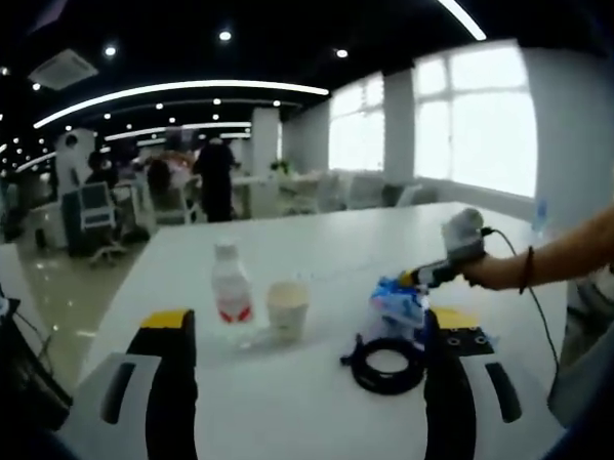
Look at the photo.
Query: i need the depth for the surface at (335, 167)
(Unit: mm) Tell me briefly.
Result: In this image, the depth of the surface at (335, 167) is roughly 4467 millimetres.
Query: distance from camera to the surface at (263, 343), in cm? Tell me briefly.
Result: The z-distance from the camera to the surface at (263, 343) is 31.3 centimetres.
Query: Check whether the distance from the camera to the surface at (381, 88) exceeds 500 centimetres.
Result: no
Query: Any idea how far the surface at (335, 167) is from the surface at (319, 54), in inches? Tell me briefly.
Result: The distance of the surface at (335, 167) from the surface at (319, 54) is about 93.0 inches.
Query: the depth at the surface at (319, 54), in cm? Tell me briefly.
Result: From the viewpoint of this photo, the surface at (319, 54) is 279.9 centimetres away.
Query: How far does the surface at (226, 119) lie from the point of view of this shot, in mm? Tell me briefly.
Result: The surface at (226, 119) lies at roughly 5317 millimetres from the camera.
